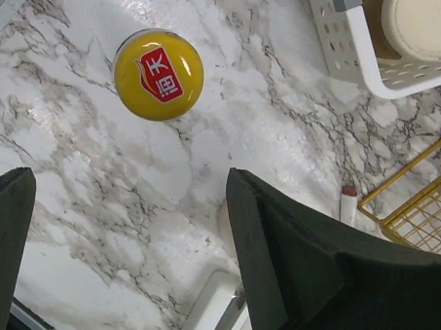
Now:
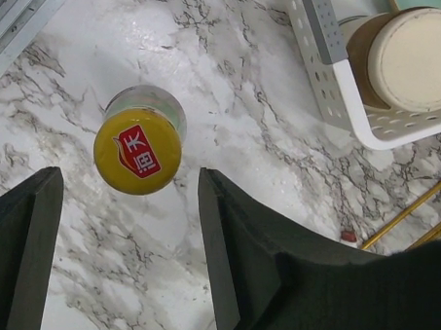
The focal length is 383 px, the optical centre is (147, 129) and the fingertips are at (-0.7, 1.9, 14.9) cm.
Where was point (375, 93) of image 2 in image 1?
[387, 43]
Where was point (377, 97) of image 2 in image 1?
[388, 47]
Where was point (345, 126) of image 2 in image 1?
[352, 78]
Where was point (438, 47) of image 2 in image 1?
out of view
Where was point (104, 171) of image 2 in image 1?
[126, 95]
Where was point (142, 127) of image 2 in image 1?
[165, 49]
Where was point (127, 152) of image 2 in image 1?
[149, 75]
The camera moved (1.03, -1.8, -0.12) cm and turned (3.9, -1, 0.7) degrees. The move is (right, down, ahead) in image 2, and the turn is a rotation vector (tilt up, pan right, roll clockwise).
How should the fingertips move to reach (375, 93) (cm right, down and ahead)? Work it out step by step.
In image 1: (387, 43)
Lens distortion: small
Corrected for the turn = (387, 43) rotated by (-3.9, 1, -0.7) degrees = (392, 66)
Disparity in y = 66 - 93 = -27 px
Pixels from centre = 66 - 129 = -63 px
Depth = (focal length · move down - pixels from centre · move ahead) / disparity = (383 · (-1.8) - (-63) · (-0.12)) / (-27) = (-689.4 - 7.56) / (-27) = -696.96 / (-27) = 25.8 cm
Right of the camera = (x - centre x) · depth / focal length = (375 - 147) · 25.8 / 383 = 15.4 cm
Down from the camera = (y - centre y) · depth / focal length = (93 - 129) · 25.8 / 383 = -2.4 cm
From the fingertips = (right, down, depth) - fingertips = (15.4, -2.4, 25.8) - (-0.7, 1.9, 14.9) = (16.1, -4.3, 10.9) cm
Between the fingers? no
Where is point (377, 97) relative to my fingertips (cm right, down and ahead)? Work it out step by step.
In image 1: (388, 47)
Lens distortion: small
Corrected for the turn = (388, 47) rotated by (-3.9, 1, -0.7) degrees = (393, 70)
Disparity in y = 70 - 97 = -27 px
Pixels from centre = 70 - 129 = -59 px
Depth = (focal length · move down - pixels from centre · move ahead) / disparity = (383 · (-1.8) - (-59) · (-0.12)) / (-27) = (-689.4 - 7.08) / (-27) = -696.48 / (-27) = 25.8 cm
Right of the camera ≈ 15.7 cm
Down from the camera ≈ -2.1 cm
From the fingertips = (right, down, depth) - fingertips = (15.7, -2.1, 25.8) - (-0.7, 1.9, 14.9) = (16.4, -4.0, 10.9) cm
Between the fingers? no
